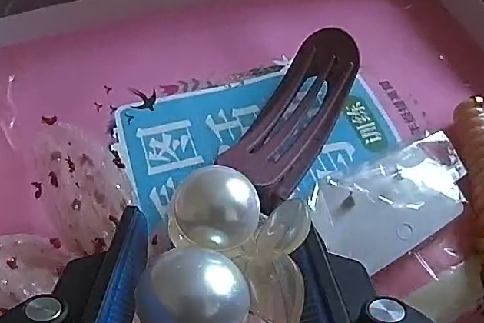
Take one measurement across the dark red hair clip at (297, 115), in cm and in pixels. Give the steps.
Real span ≈ 3.3 cm
Edges: (269, 95), (327, 138)
Span in the image = √((327 − 269)² + (138 − 95)²) = 72 px
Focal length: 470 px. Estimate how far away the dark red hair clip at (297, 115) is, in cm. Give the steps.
Distance from the camera = focal length × real span / span in the image = 470 × 3.3 / 72 = 21.5 cm
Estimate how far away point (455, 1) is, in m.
0.268
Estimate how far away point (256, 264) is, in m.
0.103
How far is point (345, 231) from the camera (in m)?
0.173
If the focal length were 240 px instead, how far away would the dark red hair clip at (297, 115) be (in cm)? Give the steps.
Distance from the camera = focal length × real span / span in the image = 240 × 3.3 / 72 = 11.0 cm
